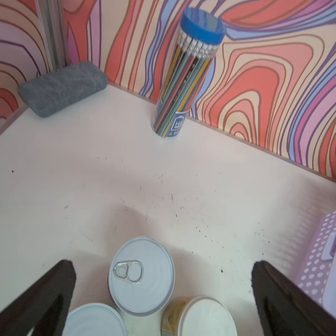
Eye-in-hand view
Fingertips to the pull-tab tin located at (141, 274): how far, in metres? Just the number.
0.134
